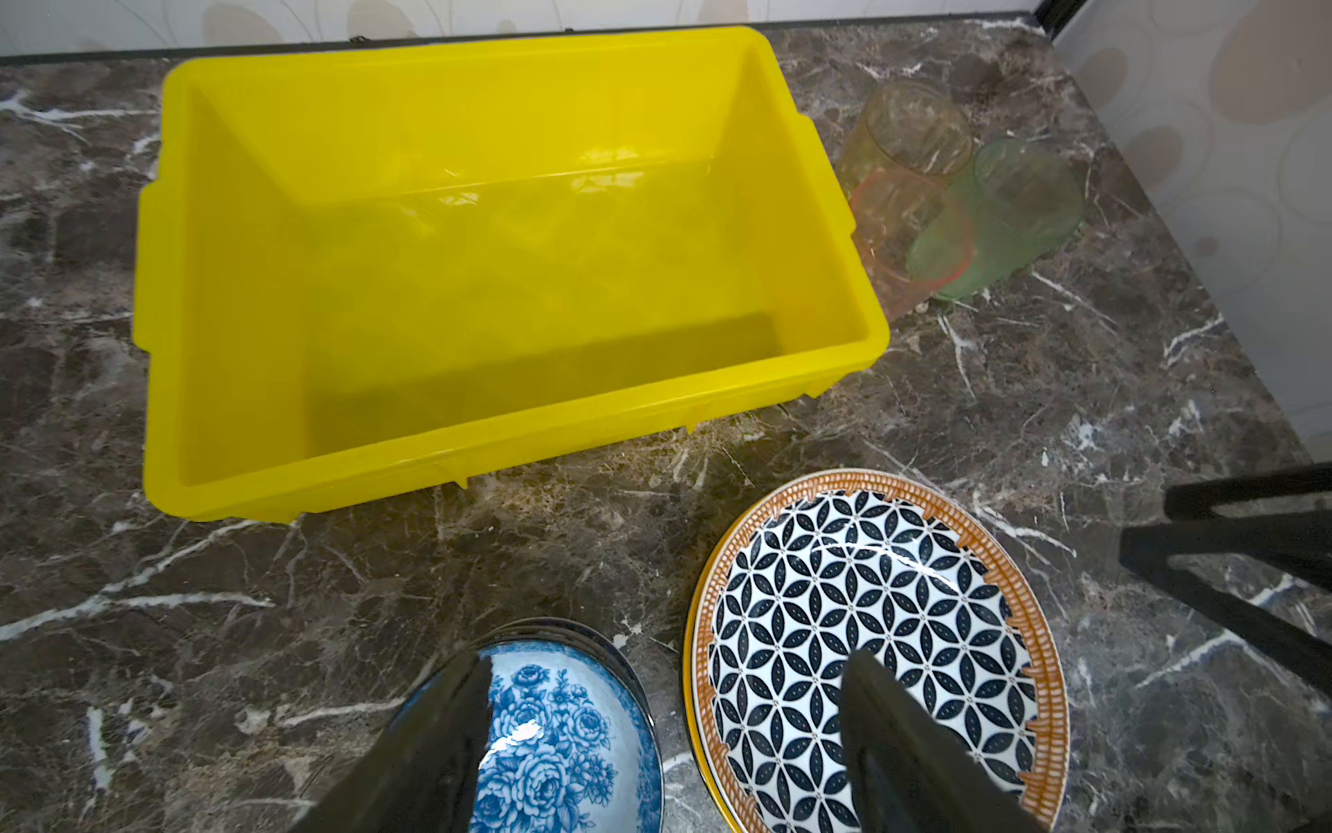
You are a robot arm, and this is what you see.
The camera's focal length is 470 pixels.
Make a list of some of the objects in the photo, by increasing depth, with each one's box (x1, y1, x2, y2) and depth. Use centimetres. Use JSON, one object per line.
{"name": "blue floral plate", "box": [470, 619, 663, 833], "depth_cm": 22.9}
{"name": "black and white patterned plate", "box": [689, 471, 1066, 833], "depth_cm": 29.5}
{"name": "yellow plastic bin", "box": [134, 28, 889, 521], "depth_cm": 33.3}

